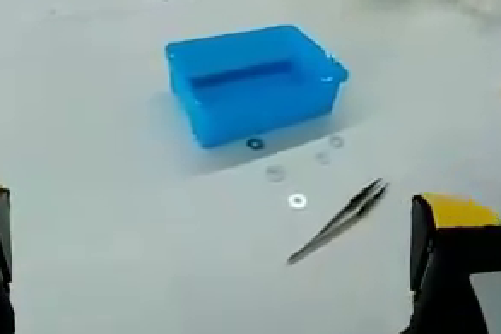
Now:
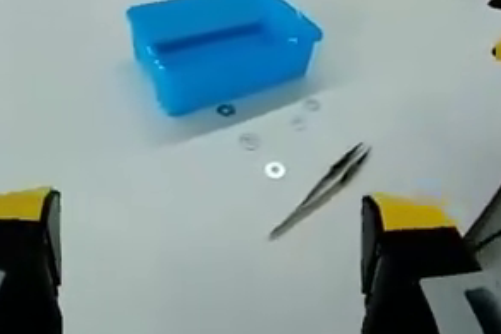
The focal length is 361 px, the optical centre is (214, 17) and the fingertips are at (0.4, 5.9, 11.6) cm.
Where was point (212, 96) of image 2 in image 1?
[243, 130]
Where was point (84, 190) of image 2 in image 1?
[112, 213]
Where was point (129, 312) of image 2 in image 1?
[148, 325]
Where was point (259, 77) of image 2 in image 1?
[287, 114]
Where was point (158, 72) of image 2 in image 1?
[193, 107]
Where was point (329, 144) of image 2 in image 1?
[349, 179]
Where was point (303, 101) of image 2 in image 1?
[328, 138]
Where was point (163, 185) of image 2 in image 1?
[192, 211]
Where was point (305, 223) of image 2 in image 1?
[322, 251]
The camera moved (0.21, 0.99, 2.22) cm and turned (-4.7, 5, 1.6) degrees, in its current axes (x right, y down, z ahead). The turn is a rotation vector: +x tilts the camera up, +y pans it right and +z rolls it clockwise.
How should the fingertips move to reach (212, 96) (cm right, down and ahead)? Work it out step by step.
Match in image 1: (243, 130)
Lens distortion: small
Without the rotation = (243, 130) rotated by (4.7, -5, -1.6) degrees = (214, 97)
Parallax in x = 214 - 212 = 2 px, too small to triangulate
Depth by eye: about 32.1 cm
Right of the camera = (x - centre x) * depth / focal length = (212 - 214) * 32.1 / 361 = -0.2 cm
Down from the camera = (y - centre y) * depth / focal length = (96 - 17) * 32.1 / 361 = 7.0 cm
From the fingertips = (right, down, depth) - fingertips = (-0.2, 7.0, 32.1) - (0.4, 5.9, 11.6) = (-0.6, 1.1, 20.5) cm
Between the fingers? no
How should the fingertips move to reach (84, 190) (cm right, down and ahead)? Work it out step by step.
Match in image 1: (112, 213)
Lens distortion: too large to triangulate
Depth by eye: about 24.1 cm
Right of the camera: about -9.9 cm
Down from the camera: about 13.2 cm
From the fingertips = (right, down, depth) - fingertips = (-9.9, 13.2, 24.1) - (0.4, 5.9, 11.6) = (-10.3, 7.3, 12.5) cm
Between the fingers? no
